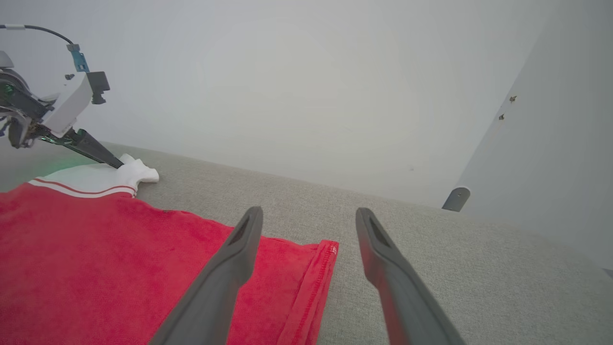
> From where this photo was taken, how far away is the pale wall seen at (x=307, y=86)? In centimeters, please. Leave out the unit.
46.5
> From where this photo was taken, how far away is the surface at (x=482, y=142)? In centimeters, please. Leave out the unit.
44.1
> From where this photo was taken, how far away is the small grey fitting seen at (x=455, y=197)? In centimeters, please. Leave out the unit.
53.1
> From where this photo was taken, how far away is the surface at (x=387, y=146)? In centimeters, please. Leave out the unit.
49.8
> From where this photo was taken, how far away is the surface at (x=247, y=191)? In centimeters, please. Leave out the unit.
33.0
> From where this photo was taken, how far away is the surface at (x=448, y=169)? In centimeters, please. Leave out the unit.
49.3
